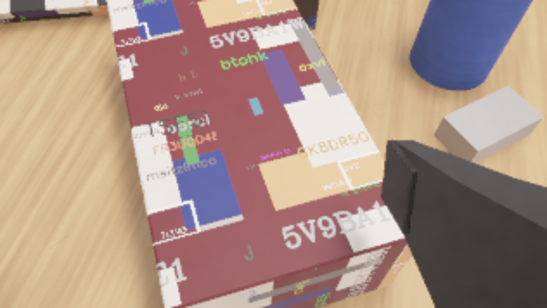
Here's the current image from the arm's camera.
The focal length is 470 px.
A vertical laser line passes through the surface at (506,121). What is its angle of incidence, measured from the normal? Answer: 0 degrees
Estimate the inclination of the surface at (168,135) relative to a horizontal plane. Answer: 0 degrees
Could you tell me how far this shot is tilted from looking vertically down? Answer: 33 degrees
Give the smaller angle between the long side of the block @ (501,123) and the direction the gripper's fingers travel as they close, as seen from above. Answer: 25 degrees
